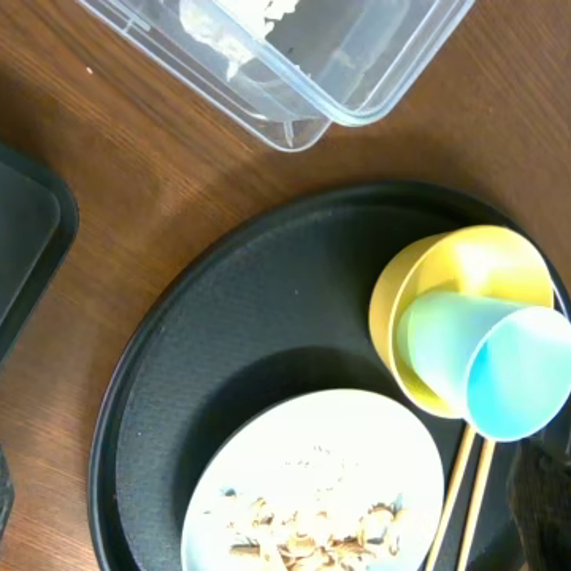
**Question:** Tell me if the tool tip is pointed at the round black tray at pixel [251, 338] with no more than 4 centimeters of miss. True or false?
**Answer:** false

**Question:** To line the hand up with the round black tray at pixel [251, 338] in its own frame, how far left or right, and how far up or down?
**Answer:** 0.8 centimeters left; 9.7 centimeters down

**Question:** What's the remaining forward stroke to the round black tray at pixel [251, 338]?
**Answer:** 20.3 centimeters

